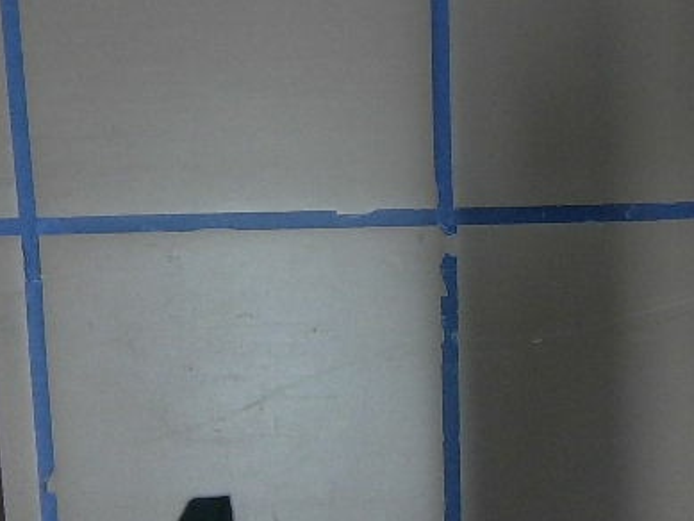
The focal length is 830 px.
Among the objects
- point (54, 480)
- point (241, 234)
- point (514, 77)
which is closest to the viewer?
point (514, 77)

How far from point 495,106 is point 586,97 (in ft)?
0.169

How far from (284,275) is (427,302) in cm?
8.4

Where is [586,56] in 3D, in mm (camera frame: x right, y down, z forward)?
(133, -114, 448)

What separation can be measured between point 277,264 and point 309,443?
0.356ft

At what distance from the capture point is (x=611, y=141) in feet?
1.492

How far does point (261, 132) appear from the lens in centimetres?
47.2

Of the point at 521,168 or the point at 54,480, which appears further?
the point at 54,480

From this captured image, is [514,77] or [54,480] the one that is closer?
[514,77]

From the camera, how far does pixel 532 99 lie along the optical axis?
1.492ft

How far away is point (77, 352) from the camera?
504mm

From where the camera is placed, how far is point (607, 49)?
446 millimetres

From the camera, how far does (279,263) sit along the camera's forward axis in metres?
0.483

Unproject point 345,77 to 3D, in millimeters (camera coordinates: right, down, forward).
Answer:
(-1, -103, 462)

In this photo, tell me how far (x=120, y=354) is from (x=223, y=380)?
6.2 cm

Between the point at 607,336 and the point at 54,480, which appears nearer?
the point at 607,336

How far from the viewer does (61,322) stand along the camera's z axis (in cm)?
50.1

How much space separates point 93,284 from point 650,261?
0.322 metres

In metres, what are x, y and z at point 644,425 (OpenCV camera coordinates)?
(0.175, 0.097, 0.481)

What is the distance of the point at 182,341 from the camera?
49.7 cm

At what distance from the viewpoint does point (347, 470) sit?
1.645ft

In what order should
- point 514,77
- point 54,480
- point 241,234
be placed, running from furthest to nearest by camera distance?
point 54,480 > point 241,234 > point 514,77

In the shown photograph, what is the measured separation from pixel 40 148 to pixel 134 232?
71 millimetres
